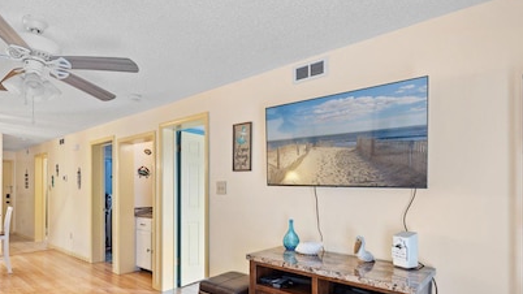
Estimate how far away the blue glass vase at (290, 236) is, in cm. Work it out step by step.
Edge pixels: (293, 219), (285, 249)
Physical span ≈ 24.1 cm
Span in the image = √((293 - 285)² + (249 - 219)²) = 31 px
Focal length ≈ 310 px
Depth = focal length · physical span / span in the image = 310 · 24.1 / 31 = 241.0 cm
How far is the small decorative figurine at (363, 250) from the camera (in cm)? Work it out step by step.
Edge pixels: (356, 237), (370, 262)
Physical span ≈ 19.8 cm
Span in the image = √((370 - 356)² + (262 - 237)²) = 29 px
Depth = focal length · physical span / span in the image = 310 · 19.8 / 29 = 211.7 cm
